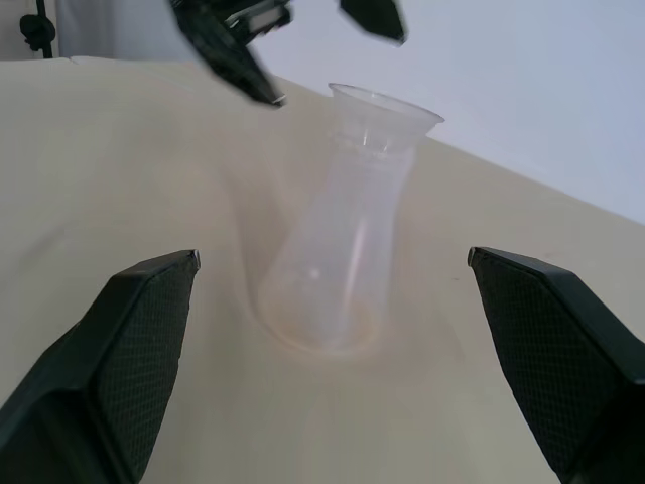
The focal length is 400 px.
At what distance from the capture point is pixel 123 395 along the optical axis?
0.203 ft

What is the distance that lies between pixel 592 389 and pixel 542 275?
2.1cm

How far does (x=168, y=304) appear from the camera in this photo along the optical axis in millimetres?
81

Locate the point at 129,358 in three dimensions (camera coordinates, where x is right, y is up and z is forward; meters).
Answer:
(-0.030, -0.019, 0.064)

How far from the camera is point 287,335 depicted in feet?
0.843

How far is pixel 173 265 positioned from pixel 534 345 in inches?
2.91

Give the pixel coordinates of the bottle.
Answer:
(325, 272)

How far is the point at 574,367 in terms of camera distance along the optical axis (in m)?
0.064

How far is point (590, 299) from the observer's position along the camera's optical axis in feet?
0.222

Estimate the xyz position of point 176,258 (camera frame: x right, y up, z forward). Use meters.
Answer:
(-0.032, -0.004, 0.091)

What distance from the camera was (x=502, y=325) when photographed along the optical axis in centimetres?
8.6

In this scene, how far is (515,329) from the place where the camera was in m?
0.080

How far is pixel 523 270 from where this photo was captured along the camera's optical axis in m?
0.078

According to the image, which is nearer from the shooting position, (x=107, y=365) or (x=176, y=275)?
(x=107, y=365)

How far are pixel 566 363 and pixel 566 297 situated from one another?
11 millimetres
